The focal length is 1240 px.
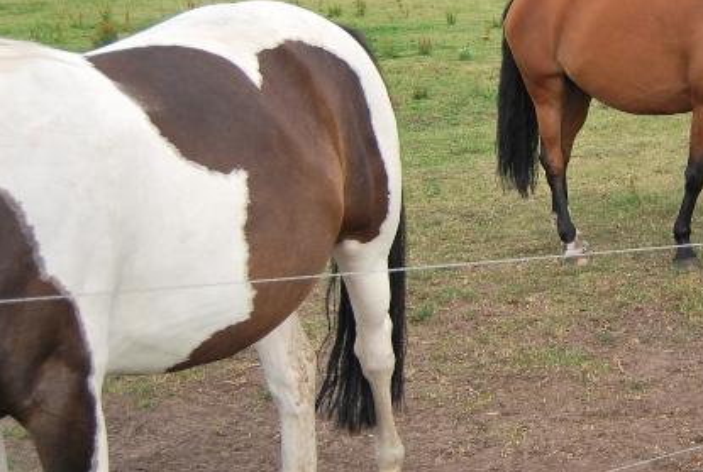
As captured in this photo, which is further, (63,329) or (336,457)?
(336,457)

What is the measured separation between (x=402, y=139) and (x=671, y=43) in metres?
5.64

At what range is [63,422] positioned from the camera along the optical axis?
3107mm

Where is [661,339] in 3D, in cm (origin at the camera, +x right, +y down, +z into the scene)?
(165, 55, 647)

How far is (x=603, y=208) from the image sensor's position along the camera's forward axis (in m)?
9.55

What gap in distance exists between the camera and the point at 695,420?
5.31 meters

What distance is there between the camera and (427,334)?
6.78 m

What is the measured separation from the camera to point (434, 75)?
17.4 m

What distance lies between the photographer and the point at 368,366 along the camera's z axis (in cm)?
472

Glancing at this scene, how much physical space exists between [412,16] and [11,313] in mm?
24395

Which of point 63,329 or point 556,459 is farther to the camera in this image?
point 556,459

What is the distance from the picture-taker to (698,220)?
8.98 meters

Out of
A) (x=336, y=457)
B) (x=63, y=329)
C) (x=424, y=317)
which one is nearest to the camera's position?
(x=63, y=329)

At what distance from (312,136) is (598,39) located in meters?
4.43

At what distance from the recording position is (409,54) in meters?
19.6

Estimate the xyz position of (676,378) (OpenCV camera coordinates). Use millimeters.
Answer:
(1575, 687, 5860)

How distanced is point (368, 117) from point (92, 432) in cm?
175

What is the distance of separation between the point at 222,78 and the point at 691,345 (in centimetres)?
340

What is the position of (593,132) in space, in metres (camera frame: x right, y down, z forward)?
(2.63, -1.13, 13.35)

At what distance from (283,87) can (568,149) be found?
16.0 feet

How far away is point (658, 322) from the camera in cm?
674

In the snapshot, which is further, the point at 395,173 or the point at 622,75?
the point at 622,75

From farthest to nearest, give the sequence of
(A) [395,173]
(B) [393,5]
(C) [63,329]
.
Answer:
(B) [393,5]
(A) [395,173]
(C) [63,329]
